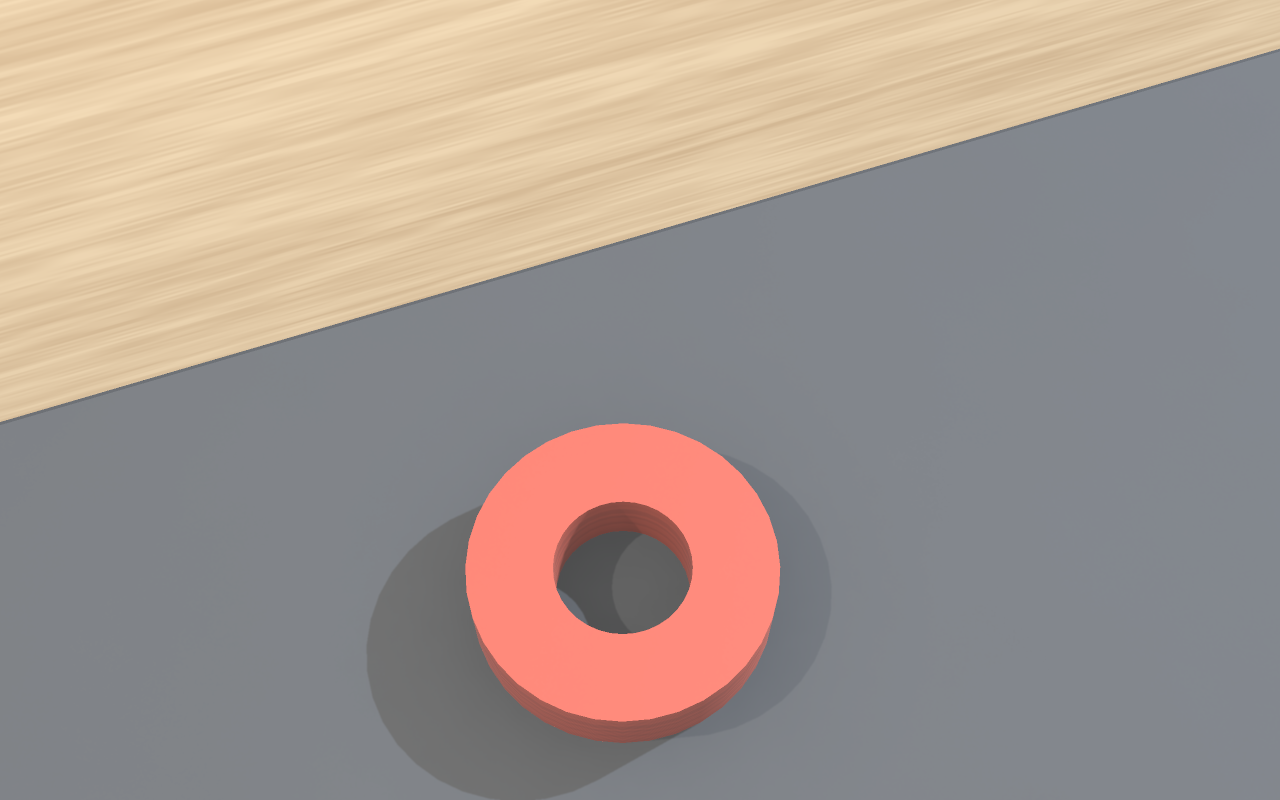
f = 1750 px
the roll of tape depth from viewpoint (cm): 40.6
